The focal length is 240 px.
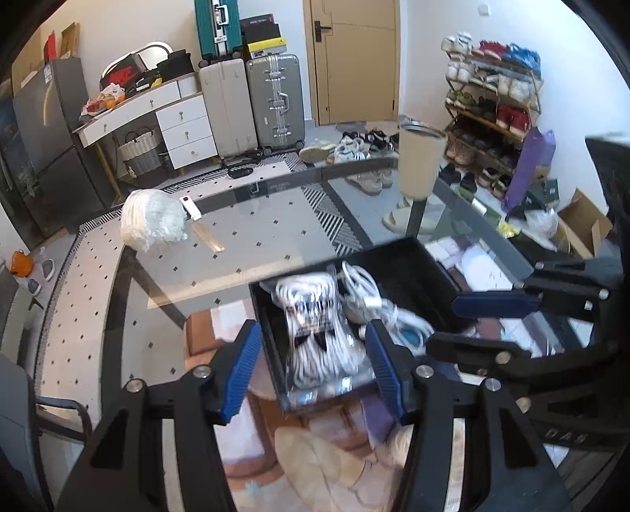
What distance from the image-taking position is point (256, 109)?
4.468 feet

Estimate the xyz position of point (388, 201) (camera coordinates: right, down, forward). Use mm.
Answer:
(148, -119, 451)

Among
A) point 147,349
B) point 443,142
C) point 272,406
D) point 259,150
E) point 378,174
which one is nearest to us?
point 272,406

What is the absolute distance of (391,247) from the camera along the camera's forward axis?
0.804 ft

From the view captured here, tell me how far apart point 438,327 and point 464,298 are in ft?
0.350

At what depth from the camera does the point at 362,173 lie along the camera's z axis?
0.528 meters

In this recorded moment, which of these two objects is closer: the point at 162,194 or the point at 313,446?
the point at 313,446

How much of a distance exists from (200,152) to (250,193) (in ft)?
4.446

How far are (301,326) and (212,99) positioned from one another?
163.8 centimetres

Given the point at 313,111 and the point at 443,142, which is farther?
the point at 313,111

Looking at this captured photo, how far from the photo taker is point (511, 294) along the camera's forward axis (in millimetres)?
107

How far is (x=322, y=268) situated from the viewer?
226mm

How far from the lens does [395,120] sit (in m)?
2.195

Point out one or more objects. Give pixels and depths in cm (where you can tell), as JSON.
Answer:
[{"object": "suitcases", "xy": [274, 99], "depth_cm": 133.0}, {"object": "bagged white laces", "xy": [315, 335]}, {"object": "glass table", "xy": [276, 221]}, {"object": "black box", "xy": [417, 268], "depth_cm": 24.5}]

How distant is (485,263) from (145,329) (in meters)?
0.524

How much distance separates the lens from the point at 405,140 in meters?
0.338

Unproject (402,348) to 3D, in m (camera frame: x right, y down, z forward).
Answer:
(0.037, 0.036, 0.092)

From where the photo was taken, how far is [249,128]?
4.776 ft
